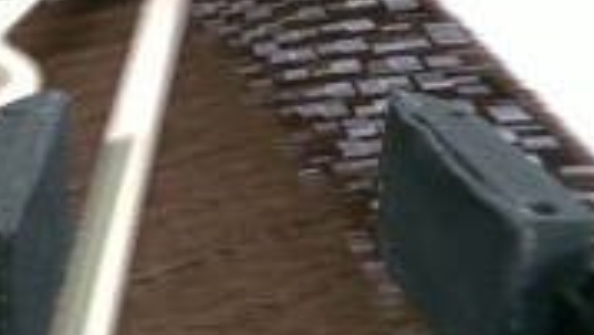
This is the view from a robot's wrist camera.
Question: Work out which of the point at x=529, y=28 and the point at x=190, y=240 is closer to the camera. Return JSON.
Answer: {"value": "point at x=190, y=240"}

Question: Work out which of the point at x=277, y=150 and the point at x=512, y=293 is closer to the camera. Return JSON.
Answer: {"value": "point at x=512, y=293"}

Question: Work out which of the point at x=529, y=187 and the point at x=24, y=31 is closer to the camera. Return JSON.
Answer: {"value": "point at x=529, y=187"}

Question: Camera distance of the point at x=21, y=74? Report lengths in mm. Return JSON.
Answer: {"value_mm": 276}

